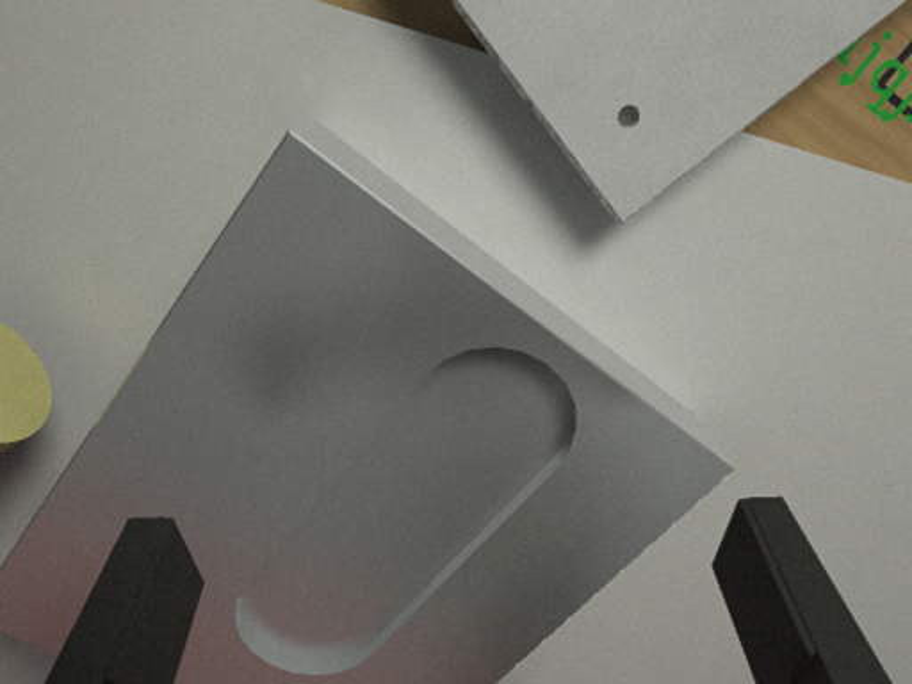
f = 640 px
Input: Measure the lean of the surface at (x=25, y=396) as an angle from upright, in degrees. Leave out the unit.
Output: 0
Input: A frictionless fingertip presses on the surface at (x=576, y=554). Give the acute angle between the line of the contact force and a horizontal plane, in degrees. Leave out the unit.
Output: 90
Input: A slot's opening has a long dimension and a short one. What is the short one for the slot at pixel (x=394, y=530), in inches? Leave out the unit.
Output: 1.4
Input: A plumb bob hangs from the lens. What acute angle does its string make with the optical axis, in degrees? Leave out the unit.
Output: 23
